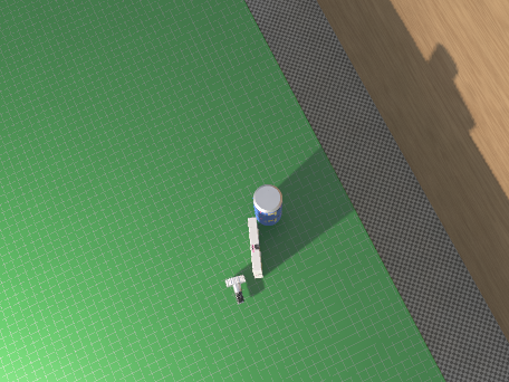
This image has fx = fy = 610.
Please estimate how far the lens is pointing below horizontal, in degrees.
76

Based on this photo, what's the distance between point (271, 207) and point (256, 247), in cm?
8

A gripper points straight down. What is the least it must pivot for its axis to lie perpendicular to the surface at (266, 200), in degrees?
0

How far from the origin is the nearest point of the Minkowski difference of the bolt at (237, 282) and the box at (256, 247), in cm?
2

